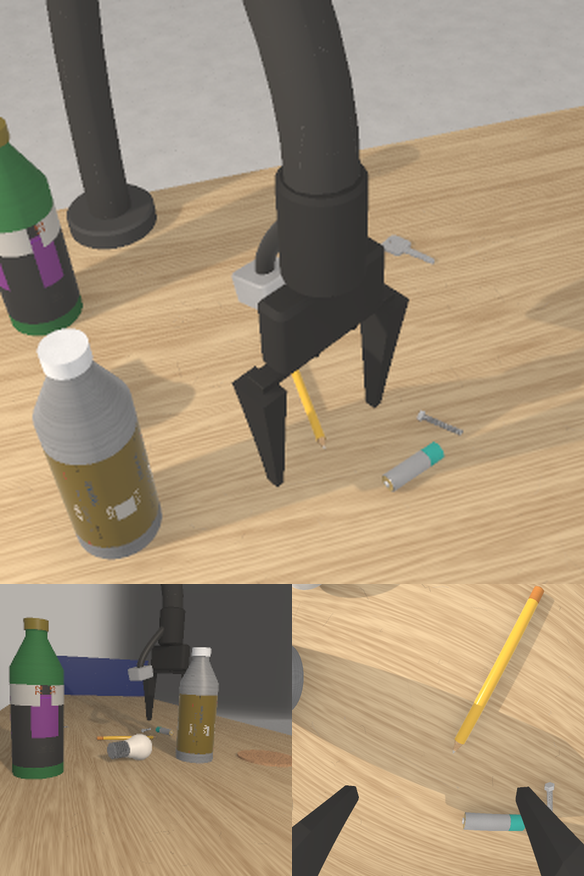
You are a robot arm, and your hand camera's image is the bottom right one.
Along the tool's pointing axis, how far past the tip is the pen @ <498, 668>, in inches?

1.1 inches from the fingertips.

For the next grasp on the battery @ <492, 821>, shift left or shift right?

Right, I think.

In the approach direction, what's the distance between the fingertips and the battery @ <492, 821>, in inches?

0.9 inches along the approach axis.

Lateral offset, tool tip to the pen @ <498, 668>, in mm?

About 38 millimetres right.

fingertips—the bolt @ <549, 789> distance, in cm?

approx 9.2 centimetres

